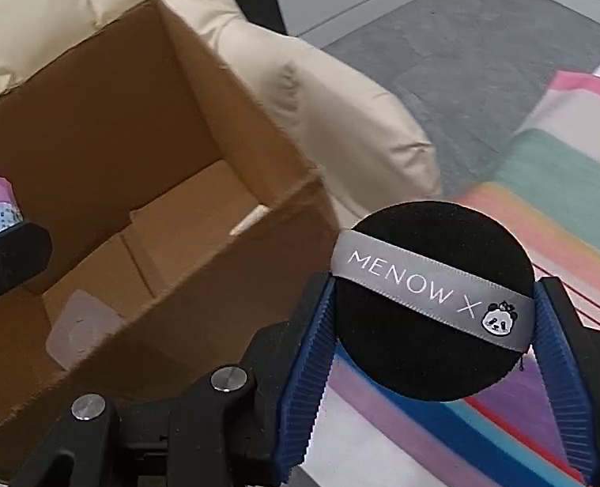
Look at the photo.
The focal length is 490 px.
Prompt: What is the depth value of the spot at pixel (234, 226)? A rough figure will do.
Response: About 50 centimeters.

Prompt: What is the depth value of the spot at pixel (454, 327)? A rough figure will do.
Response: About 11 centimeters.

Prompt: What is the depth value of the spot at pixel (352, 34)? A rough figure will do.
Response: About 133 centimeters.

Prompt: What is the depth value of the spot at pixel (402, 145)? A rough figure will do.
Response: About 39 centimeters.

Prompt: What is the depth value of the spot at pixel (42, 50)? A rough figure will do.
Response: About 53 centimeters.

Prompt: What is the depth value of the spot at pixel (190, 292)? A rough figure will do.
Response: About 24 centimeters.

